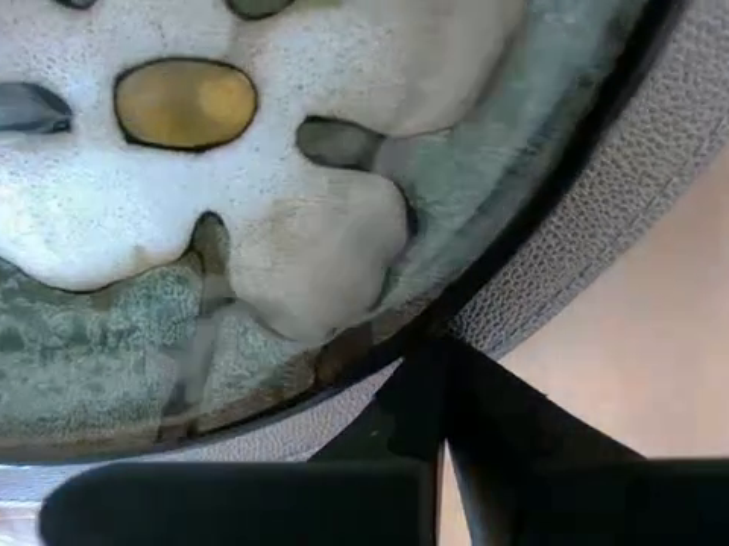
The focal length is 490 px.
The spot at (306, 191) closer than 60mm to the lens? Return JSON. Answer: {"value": false}
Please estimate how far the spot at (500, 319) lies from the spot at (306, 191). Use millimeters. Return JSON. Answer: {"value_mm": 45}
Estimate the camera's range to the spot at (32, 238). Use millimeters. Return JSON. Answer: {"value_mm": 100}
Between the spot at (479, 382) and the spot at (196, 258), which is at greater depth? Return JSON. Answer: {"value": "spot at (196, 258)"}
